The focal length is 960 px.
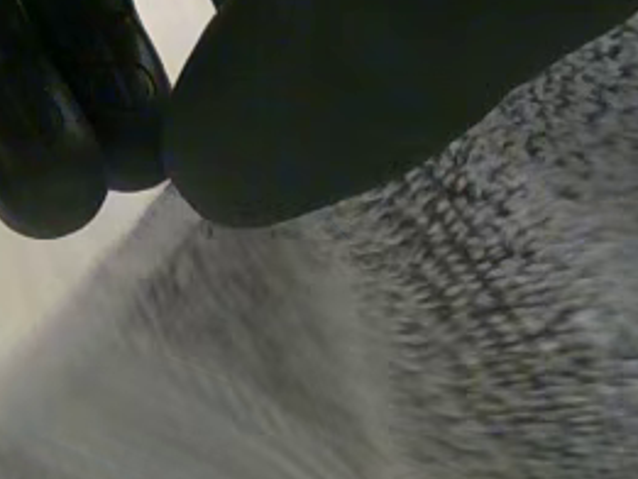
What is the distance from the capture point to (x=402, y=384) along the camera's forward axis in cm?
58.6

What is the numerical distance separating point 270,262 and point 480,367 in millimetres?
140

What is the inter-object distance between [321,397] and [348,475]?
0.05 meters

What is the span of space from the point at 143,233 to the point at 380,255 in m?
0.15

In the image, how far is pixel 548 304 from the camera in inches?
23.98

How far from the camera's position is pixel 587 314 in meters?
0.61

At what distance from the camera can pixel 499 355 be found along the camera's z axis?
596mm

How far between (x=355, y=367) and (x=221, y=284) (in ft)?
0.32

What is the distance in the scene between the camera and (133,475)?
0.56 m

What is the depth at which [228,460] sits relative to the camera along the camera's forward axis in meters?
0.56

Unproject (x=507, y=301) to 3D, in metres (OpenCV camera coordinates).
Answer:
(0.111, 0.038, 0.608)

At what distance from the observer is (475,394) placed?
58.7 cm

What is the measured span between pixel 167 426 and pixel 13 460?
0.10 m

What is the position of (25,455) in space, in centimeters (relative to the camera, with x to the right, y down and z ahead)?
(-17.5, 13.0, 55.4)

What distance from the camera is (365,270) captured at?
23.97 inches

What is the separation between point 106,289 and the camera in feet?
1.94

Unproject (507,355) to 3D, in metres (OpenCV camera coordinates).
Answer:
(0.109, 0.069, 0.596)
